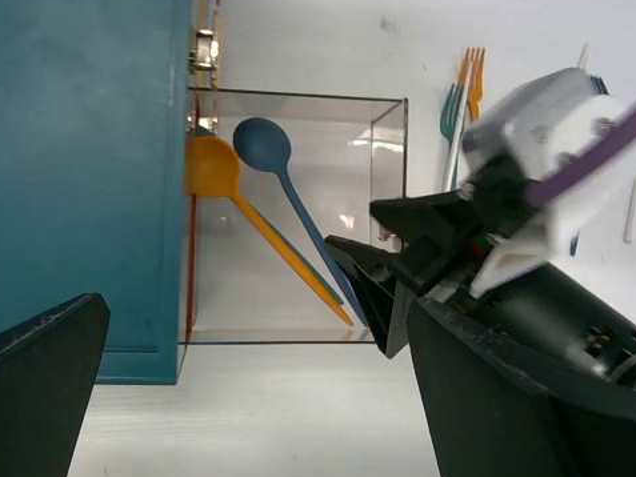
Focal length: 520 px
[request] The orange fork seen at (474, 81) to the point at (410, 205), how far? Roughly is fine. Reply in plain English.
[reply] They're about 26 cm apart.
[request] How much farther into the scene does the point at (342, 439) lie than the point at (574, 88)? Roughly is fine. Reply in plain English.
[reply] Around 30 cm deeper.
[request] What's the length of the vector from the point at (446, 412) to the point at (342, 439)? Roughly is fine. Reply in plain English.
[reply] Somewhere around 38 cm.
